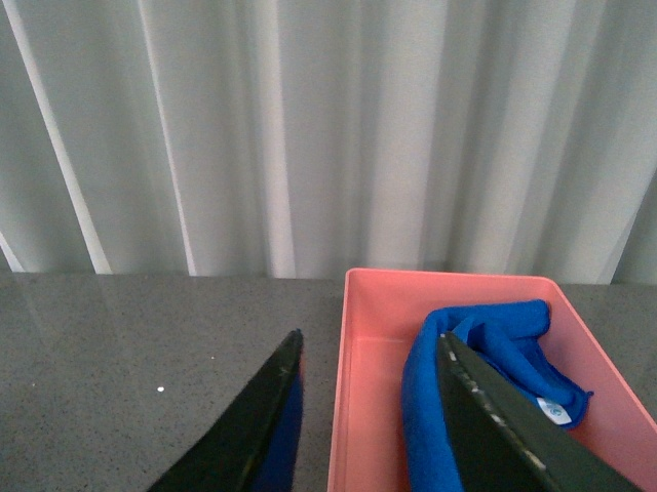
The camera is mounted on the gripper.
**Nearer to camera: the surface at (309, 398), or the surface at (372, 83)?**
the surface at (309, 398)

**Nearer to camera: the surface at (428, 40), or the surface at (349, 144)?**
the surface at (428, 40)

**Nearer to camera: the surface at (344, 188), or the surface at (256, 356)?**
the surface at (256, 356)

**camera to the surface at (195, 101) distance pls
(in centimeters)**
approx. 54.4 cm

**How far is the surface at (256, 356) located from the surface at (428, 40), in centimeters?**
approx. 43.8 cm

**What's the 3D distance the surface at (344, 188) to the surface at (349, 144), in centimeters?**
approx. 6.7 cm

